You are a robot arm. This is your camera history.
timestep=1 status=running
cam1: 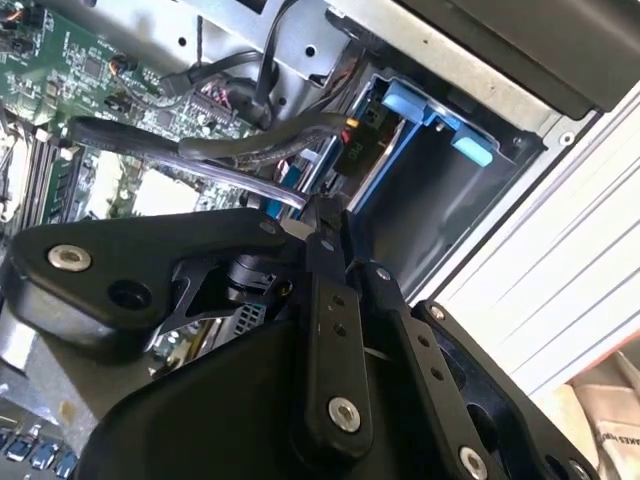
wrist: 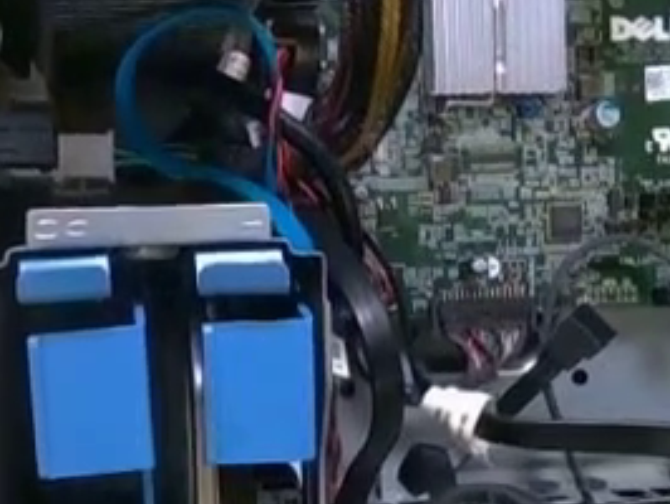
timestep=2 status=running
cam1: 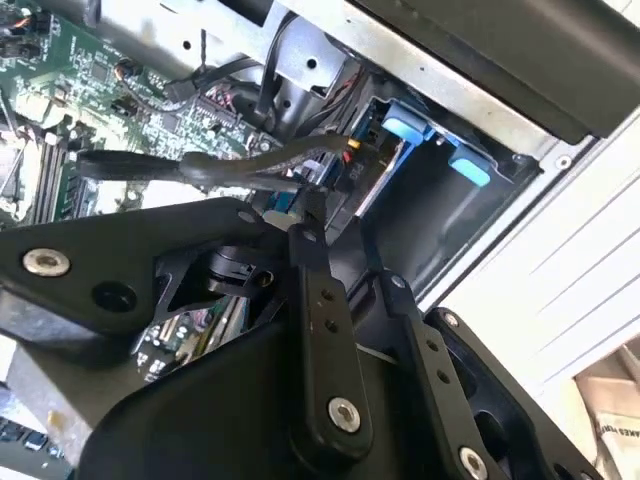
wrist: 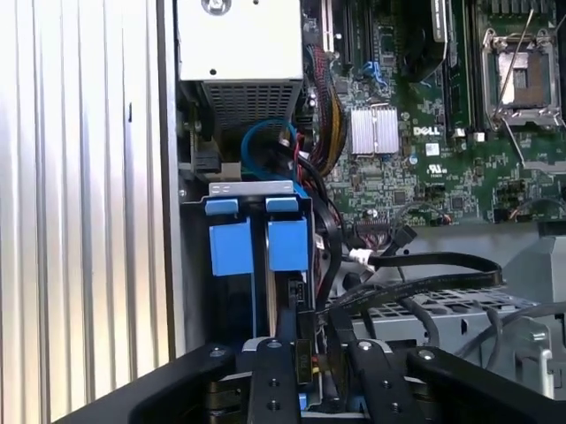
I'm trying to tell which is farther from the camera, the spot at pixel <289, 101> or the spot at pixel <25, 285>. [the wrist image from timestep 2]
spot at pixel <25, 285>

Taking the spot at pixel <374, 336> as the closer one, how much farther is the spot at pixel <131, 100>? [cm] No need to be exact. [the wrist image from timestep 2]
9

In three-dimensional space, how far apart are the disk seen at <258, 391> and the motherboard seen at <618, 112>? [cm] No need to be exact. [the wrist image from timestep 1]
20

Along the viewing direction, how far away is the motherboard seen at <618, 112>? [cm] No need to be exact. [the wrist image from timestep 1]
34

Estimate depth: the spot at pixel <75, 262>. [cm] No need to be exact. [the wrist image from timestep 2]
32

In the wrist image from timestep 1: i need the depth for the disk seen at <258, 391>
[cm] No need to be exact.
18

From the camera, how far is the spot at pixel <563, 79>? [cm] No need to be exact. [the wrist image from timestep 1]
33

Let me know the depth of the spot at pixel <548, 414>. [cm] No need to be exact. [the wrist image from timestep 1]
34

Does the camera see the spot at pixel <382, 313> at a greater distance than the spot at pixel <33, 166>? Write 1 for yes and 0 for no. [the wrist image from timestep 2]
0

